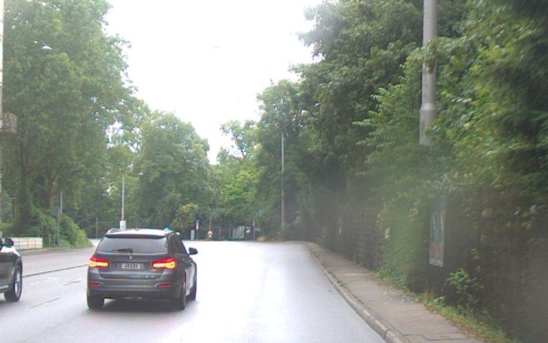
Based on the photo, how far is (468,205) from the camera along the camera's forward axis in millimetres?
16993

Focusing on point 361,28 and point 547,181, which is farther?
point 361,28

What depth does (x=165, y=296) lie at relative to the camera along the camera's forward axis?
733 inches

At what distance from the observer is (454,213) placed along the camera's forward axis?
18.3m

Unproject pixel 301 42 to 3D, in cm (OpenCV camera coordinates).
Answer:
(107, -479, 4240)

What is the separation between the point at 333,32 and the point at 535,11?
32215 mm

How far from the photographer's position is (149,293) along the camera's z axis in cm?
1859

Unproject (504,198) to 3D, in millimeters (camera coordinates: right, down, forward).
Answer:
(3062, 340, 14161)

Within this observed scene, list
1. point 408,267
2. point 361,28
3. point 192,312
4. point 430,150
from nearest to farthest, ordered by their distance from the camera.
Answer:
point 192,312
point 408,267
point 430,150
point 361,28

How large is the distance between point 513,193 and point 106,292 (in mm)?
7960

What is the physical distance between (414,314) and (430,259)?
13.3 feet

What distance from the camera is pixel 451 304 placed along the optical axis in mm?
18462

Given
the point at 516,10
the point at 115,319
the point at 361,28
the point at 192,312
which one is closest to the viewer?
the point at 516,10

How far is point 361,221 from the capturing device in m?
39.3

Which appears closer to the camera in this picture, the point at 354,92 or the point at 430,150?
the point at 430,150

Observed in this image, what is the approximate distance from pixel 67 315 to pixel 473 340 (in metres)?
7.94

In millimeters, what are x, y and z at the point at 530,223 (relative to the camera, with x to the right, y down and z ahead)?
(3009, 577, 12514)

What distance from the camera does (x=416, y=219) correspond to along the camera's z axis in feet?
68.4

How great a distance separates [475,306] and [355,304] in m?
5.60

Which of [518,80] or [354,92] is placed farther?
[354,92]

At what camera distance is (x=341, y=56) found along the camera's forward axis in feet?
133

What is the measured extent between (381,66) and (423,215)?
18.1m

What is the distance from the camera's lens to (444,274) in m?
19.1
